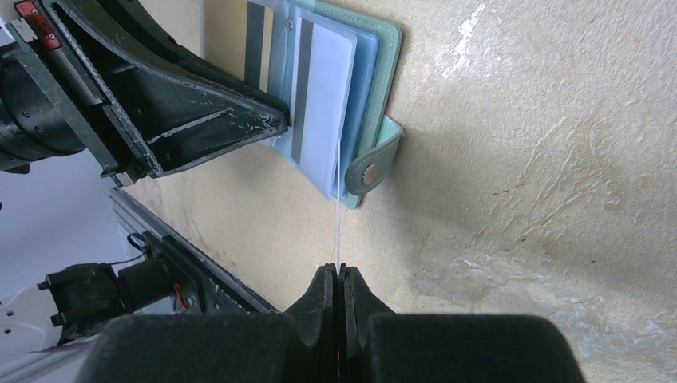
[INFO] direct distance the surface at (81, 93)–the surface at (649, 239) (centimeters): 26
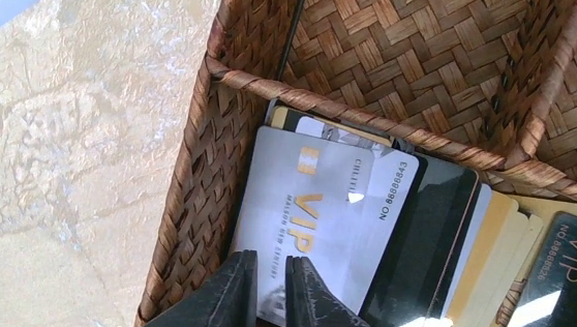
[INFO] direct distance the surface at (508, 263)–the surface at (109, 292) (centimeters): 20
